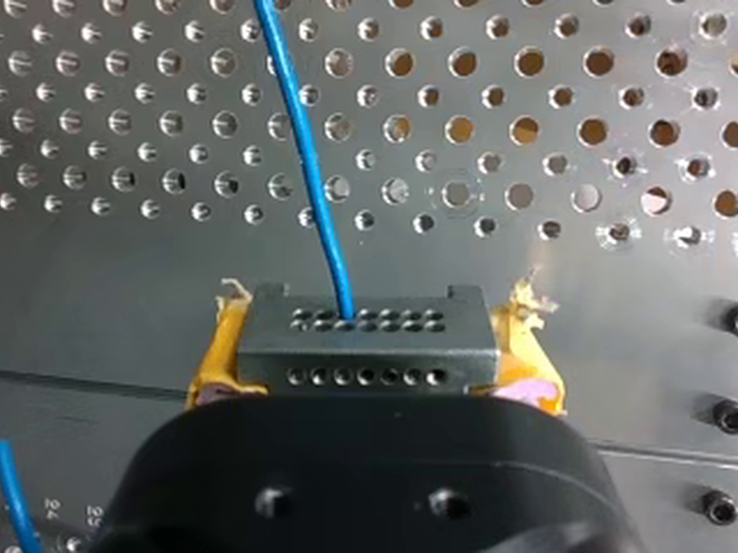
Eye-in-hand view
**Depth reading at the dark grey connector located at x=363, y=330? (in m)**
0.118 metres.

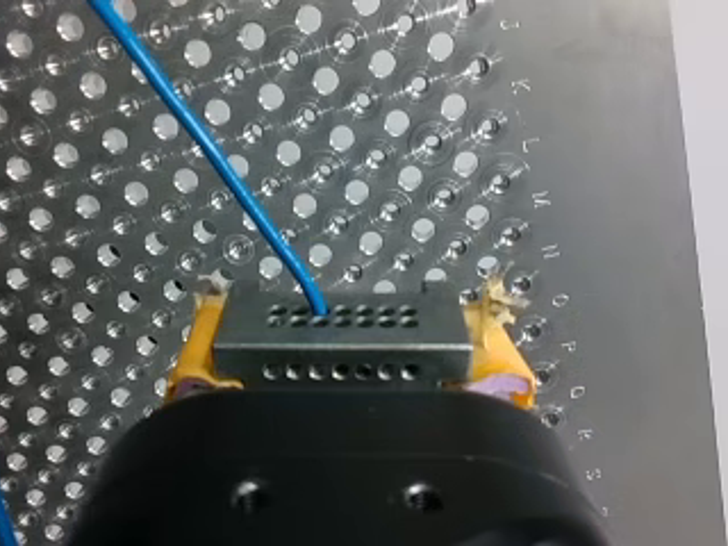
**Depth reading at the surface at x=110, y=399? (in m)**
0.288 metres.

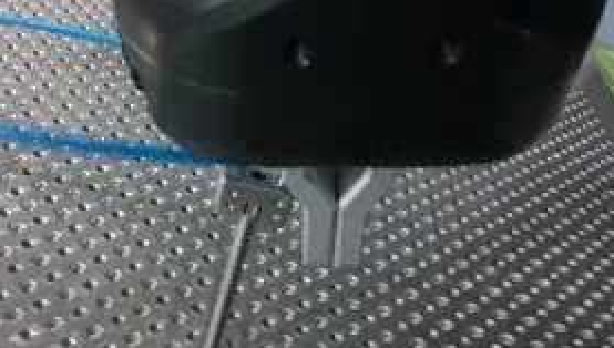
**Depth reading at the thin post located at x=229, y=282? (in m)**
0.313 metres.

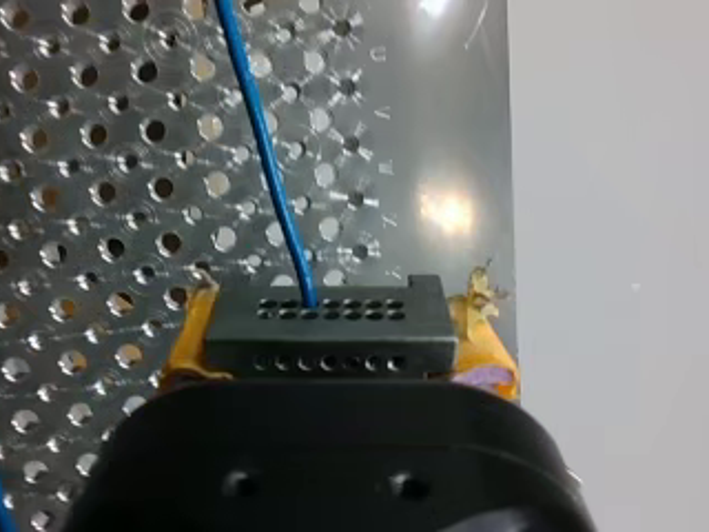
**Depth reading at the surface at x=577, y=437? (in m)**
0.292 metres.

